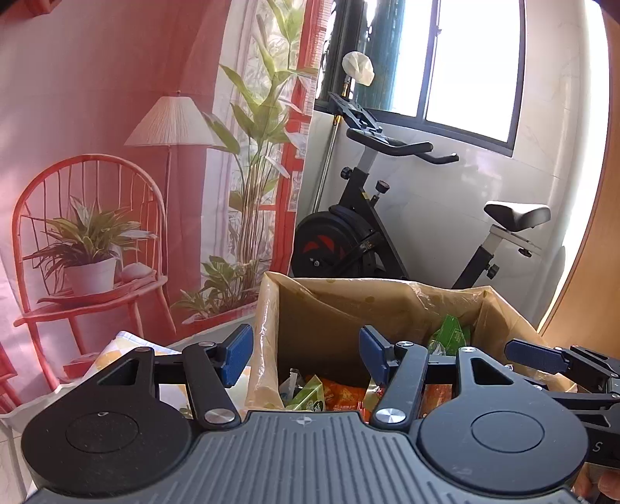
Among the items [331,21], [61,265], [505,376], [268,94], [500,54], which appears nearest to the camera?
[505,376]

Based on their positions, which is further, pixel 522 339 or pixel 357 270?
pixel 357 270

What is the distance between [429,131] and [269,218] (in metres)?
0.869

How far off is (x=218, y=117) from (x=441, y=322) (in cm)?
66.8

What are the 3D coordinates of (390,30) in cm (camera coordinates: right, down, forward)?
(48.7, -132.3, 119.9)

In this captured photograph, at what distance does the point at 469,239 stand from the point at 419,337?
94.7 centimetres

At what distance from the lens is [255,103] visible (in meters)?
0.705

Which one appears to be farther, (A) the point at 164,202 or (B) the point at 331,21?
(B) the point at 331,21

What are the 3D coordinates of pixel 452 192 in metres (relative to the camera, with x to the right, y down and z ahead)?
(0.623, -0.297, 1.090)

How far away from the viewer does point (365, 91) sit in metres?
1.395

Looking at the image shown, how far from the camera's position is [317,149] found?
141.4cm

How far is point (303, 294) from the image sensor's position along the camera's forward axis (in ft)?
1.007

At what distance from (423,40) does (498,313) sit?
150.9cm

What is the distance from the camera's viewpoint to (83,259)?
515mm

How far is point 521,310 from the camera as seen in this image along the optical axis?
928 millimetres

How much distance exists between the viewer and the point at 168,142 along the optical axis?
1.882 ft

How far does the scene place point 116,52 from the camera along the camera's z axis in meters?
0.374

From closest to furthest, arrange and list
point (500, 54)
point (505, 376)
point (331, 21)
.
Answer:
point (505, 376) → point (500, 54) → point (331, 21)

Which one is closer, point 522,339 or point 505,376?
point 505,376

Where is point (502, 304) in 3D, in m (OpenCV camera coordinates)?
(0.248, 0.053, 0.300)

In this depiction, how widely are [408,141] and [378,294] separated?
1.092 metres

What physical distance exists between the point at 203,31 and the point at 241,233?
23.55 inches

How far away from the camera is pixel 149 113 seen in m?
0.507
